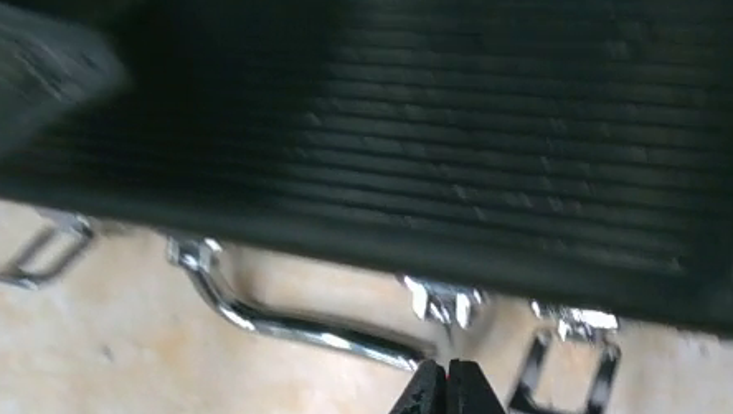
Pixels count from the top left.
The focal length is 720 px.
Give an estimate of the distance between pixel (182, 17) and pixel (45, 338). Give it in inches. Number only.
=> 7.5
Is pixel (682, 268) further back in the scene than pixel (182, 17)?
=> no
Please verify whether the lens is less than 11 inches from pixel (32, 32).
=> yes
quick q: pixel (524, 43) under 10 inches from the cam?
=> yes
what depth is pixel (690, 170) at
Give it in inches. Number only.
=> 6.5
